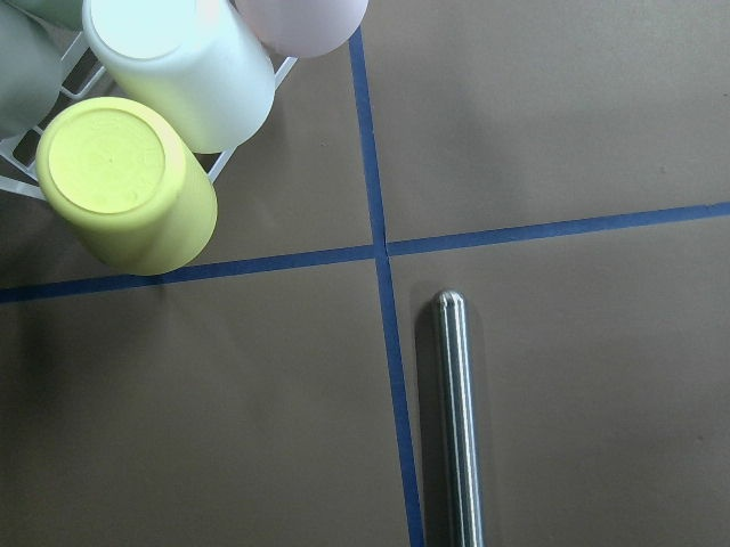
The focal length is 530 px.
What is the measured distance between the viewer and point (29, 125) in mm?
303

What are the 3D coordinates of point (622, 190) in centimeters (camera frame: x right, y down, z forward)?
(18.1, -6.1, 37.4)

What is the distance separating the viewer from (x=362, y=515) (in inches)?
14.41

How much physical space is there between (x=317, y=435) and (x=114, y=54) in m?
0.262

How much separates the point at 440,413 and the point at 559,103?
23.3 centimetres

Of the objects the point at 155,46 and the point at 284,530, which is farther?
the point at 284,530

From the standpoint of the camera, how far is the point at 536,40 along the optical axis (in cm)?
37.6

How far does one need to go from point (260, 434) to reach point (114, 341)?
4.73 inches

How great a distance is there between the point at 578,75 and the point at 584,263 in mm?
134

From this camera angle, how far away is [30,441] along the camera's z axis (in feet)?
1.196

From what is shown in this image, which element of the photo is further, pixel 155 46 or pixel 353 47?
pixel 353 47

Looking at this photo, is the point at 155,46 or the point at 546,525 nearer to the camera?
the point at 155,46

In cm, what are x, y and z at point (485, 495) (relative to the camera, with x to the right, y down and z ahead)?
(8.3, 15.2, 36.8)

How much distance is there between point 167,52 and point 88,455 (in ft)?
0.931

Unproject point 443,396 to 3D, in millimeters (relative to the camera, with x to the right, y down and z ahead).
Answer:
(52, 81, 359)

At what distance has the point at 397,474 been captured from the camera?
367 mm

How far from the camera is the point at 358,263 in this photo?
0.371m

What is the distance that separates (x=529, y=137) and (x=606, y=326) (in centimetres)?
14.4

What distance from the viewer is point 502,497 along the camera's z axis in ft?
1.207

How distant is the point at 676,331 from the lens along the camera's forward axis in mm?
372

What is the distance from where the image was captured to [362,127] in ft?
1.226
